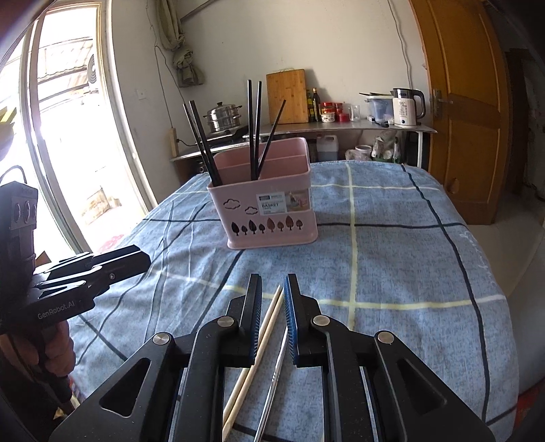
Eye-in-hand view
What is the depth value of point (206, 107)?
62.7 in.
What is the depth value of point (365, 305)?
7.9 in.
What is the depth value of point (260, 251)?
12.4 in.
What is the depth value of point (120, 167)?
47.8 in.
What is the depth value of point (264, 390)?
5.8 in.
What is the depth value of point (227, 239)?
14.3 in.
